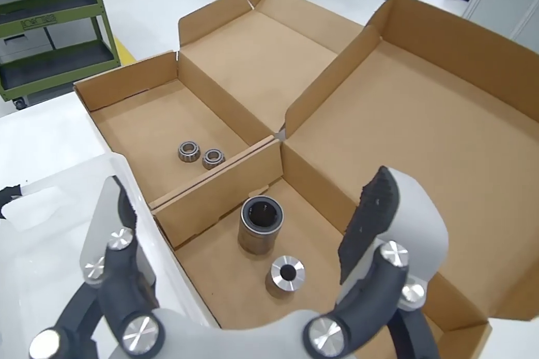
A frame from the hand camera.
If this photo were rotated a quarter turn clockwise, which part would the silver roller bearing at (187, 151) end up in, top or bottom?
top
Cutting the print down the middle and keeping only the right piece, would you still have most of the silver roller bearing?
no
